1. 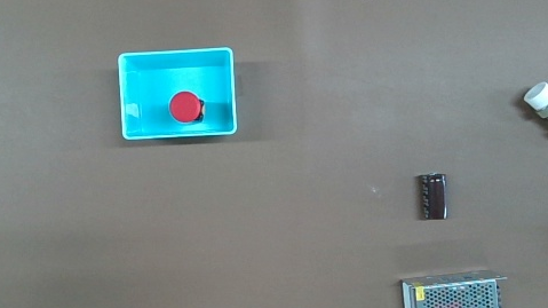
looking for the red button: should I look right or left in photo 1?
left
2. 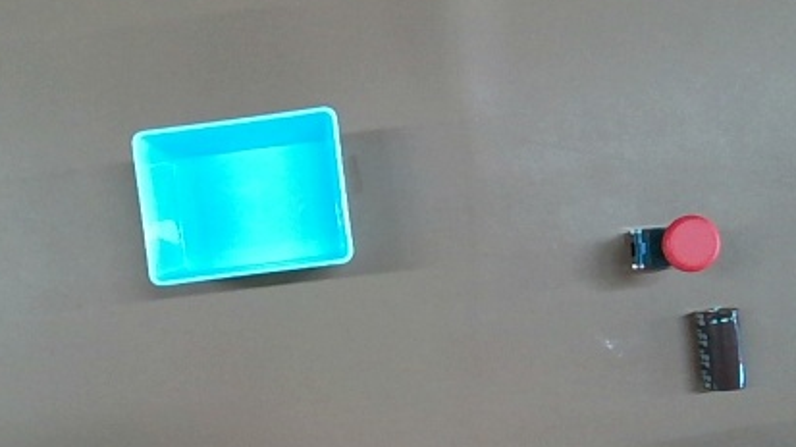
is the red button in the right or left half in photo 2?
right
